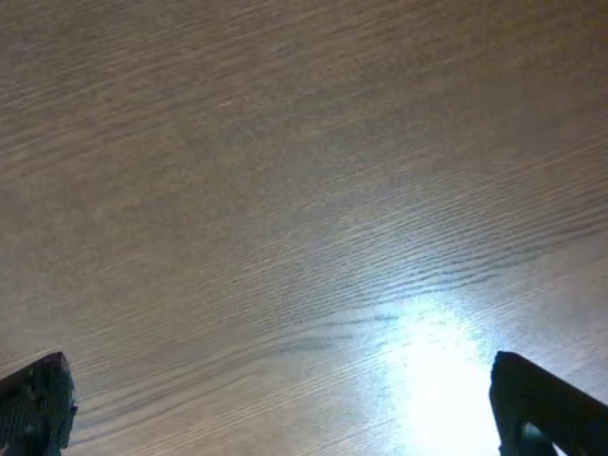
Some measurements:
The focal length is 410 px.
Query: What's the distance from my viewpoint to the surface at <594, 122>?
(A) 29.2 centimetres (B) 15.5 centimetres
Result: (A)
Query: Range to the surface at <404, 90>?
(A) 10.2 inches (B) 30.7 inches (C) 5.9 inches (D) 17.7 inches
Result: (A)
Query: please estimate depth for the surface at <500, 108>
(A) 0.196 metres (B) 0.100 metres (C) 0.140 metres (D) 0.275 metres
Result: (D)
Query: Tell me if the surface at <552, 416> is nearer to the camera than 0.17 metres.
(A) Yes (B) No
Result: (A)
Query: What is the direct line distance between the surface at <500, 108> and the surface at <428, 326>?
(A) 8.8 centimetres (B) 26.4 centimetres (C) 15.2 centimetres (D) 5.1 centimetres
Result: (C)
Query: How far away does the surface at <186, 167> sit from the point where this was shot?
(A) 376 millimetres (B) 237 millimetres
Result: (B)
